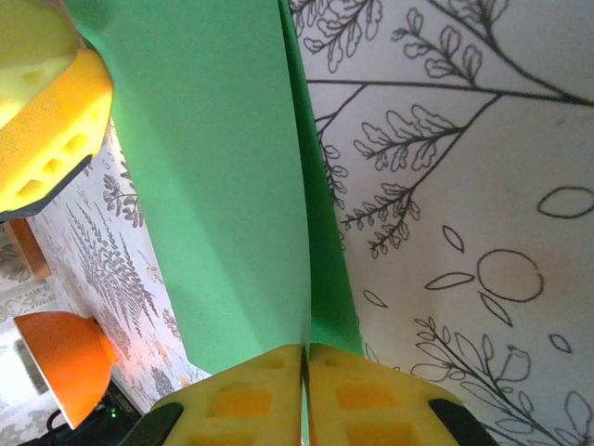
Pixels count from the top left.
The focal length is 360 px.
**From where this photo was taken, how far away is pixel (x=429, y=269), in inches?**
2.5 inches

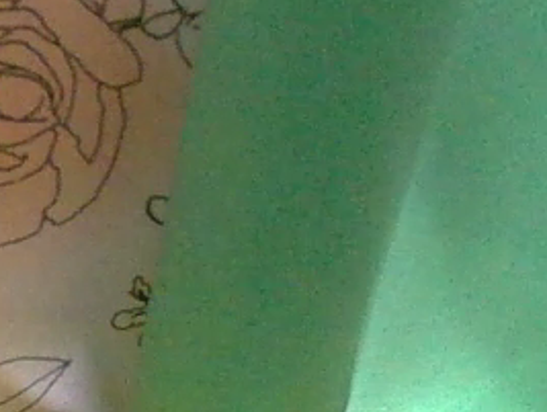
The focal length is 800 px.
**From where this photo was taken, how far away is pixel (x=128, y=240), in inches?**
2.9 inches

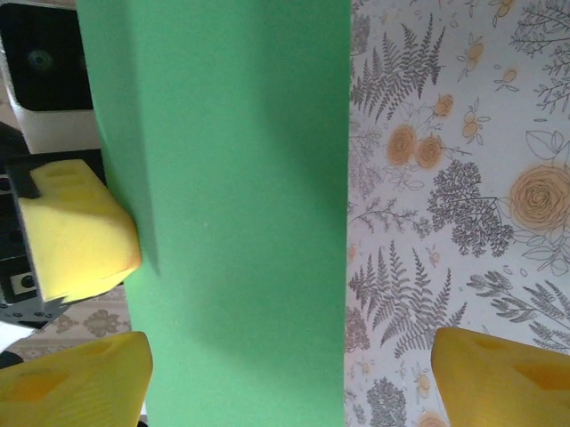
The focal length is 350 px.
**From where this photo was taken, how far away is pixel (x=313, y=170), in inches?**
2.7 inches

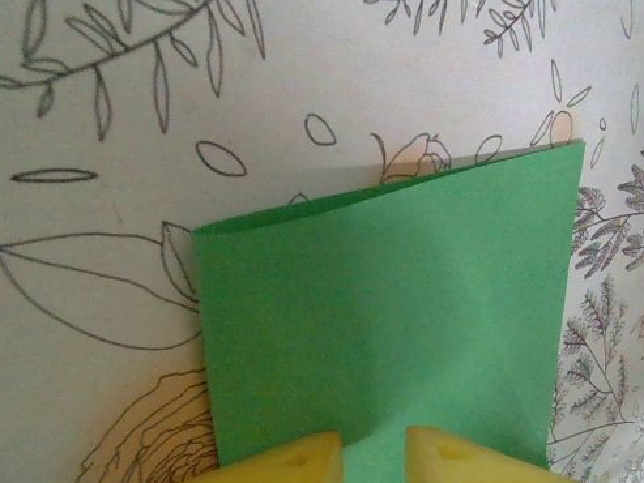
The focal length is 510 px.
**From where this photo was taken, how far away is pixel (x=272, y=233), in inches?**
2.8 inches

